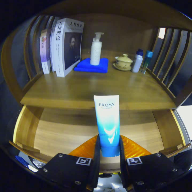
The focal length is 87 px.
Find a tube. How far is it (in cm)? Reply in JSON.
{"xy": [107, 120], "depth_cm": 11.5}
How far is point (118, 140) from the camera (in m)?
0.12
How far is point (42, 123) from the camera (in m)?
0.24
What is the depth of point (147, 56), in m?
0.33
